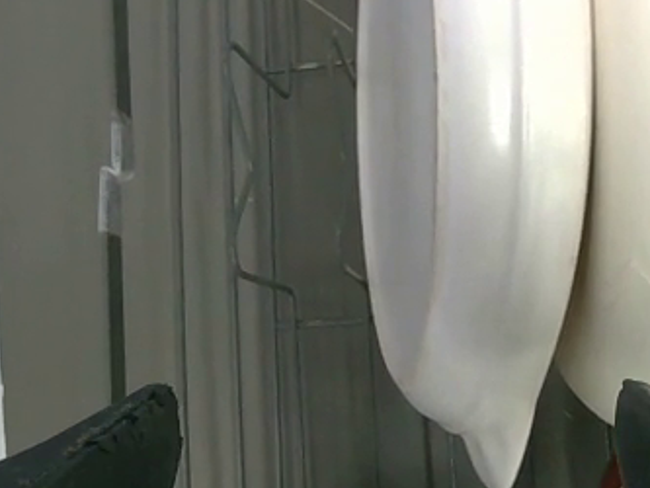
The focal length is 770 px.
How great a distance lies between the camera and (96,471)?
11.0cm

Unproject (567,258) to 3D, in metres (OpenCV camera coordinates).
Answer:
(0.050, 0.003, 0.153)

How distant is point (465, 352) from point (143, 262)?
22.3 centimetres

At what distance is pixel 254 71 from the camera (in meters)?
0.363

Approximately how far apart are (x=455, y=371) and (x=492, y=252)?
3.7cm

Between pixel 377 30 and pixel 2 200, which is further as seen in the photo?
pixel 2 200

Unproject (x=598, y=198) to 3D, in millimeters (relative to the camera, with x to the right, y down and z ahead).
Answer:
(56, -9, 152)

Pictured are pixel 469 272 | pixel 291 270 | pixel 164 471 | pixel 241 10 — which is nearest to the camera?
pixel 164 471

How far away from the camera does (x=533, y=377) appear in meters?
0.173

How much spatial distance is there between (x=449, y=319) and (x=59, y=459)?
0.305 feet

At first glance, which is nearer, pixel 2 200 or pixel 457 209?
pixel 457 209

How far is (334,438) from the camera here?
0.325 metres

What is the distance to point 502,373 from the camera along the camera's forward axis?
0.173 m

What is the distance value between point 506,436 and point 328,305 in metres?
0.155

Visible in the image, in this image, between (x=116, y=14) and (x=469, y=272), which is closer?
(x=469, y=272)

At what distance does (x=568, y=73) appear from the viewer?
0.144 m

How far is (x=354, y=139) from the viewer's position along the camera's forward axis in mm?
343

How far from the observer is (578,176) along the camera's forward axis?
147mm

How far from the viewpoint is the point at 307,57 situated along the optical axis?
357mm

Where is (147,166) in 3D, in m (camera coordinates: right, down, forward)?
(-0.083, -0.035, 0.370)

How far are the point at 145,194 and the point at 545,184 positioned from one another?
255mm

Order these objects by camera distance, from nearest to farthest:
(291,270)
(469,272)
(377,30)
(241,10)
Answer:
(469,272)
(377,30)
(291,270)
(241,10)

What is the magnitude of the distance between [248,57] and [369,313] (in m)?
0.133
